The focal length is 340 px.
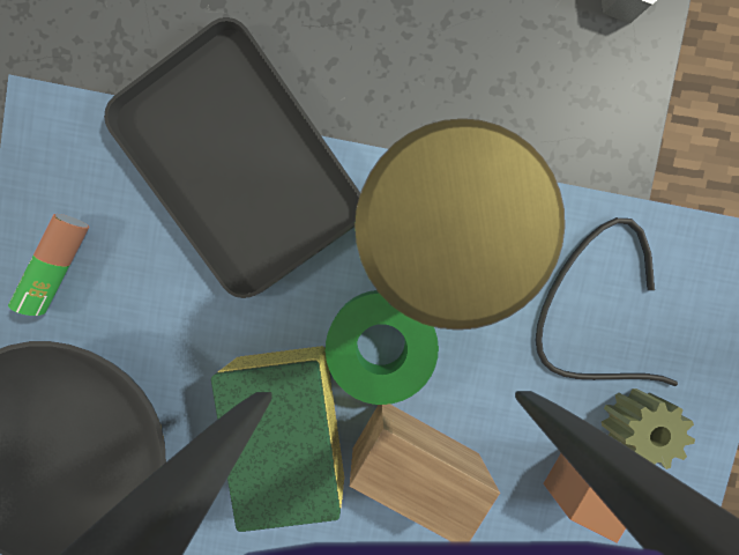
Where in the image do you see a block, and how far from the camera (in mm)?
(422,474), 194 mm

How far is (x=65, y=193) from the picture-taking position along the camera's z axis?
0.223 metres

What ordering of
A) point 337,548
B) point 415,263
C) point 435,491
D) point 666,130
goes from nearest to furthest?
point 337,548 → point 415,263 → point 435,491 → point 666,130

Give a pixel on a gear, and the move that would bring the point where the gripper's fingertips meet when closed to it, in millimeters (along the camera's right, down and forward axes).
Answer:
[642, 419], offset (158, 37, 64)

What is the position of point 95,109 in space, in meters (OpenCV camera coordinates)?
(-0.177, -0.109, 0.219)

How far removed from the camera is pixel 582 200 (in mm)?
222

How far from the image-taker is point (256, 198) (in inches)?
8.66

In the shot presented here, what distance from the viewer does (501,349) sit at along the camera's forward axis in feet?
0.752

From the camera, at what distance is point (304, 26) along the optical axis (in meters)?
0.216

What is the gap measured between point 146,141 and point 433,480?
10.73 inches

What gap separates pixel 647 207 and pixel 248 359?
0.278m

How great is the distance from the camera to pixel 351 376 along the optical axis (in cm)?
21.2

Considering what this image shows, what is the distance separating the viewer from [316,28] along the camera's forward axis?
0.216 metres

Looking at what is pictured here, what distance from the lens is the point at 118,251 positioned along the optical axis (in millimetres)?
226

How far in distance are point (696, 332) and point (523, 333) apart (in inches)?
4.57

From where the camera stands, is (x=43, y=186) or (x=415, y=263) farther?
(x=43, y=186)

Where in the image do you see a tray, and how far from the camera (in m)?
(233, 158), 0.218 m

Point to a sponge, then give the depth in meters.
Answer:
(285, 441), 0.196 meters

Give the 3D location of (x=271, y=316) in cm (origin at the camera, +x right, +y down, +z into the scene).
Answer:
(-6.6, 2.6, 22.8)

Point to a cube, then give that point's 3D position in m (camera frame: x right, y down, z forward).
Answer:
(581,501), at (0.126, 0.133, 0.203)

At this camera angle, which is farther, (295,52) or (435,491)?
(295,52)

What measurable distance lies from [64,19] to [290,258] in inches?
8.19

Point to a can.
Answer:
[460,224]
